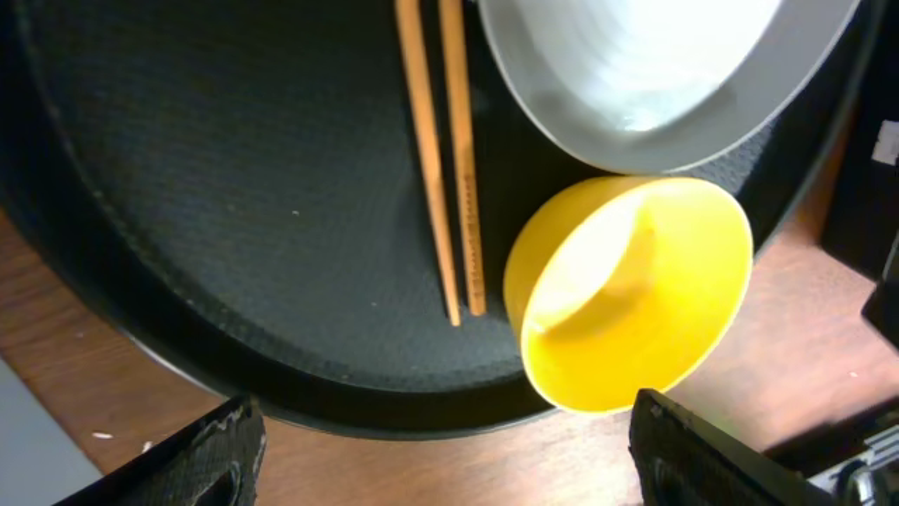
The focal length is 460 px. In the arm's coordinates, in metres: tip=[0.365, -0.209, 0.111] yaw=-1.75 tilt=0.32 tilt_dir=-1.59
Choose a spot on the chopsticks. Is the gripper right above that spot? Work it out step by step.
Chopsticks: pixel (462, 167)
Where the gripper would land: (365, 228)
Offset right in the picture ≈ 0.042 m
Offset up in the picture ≈ 0.025 m
Picture right, in the arm's axes = (cos(yaw), sin(yaw)) = (cos(-1.75), sin(-1.75)) = (-0.178, -0.984)
Picture up, in the arm's axes = (-sin(yaw), cos(yaw)) = (0.984, -0.178)
Move = offset right × picture right + offset up × picture up = 0.042 × (-0.178, -0.984) + 0.025 × (0.984, -0.178) = (0.017, -0.046) m
New position = tip + move = (0.365, -0.209) + (0.017, -0.046) = (0.382, -0.255) m
Distance to move = √(0.017² + (-0.046)²) = 0.049 m
Lined up (within 0.02 m)? 0.049 ≥ 0.02, so no
